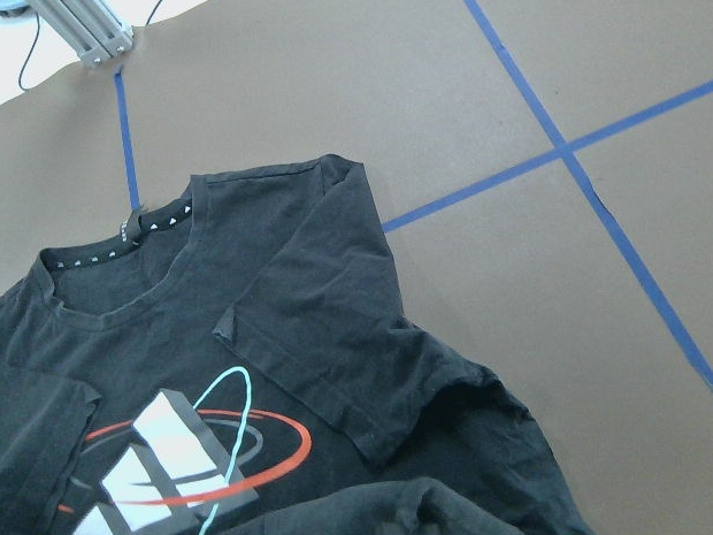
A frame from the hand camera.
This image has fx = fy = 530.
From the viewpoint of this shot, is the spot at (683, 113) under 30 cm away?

no

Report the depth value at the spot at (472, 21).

Its depth is about 52.8 cm.

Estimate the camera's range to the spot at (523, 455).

Its depth is about 35.6 cm.

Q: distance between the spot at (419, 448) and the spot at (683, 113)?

Best guess: 33.9 cm.

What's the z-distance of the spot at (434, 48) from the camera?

52.8 cm from the camera.

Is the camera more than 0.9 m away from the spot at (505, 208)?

no

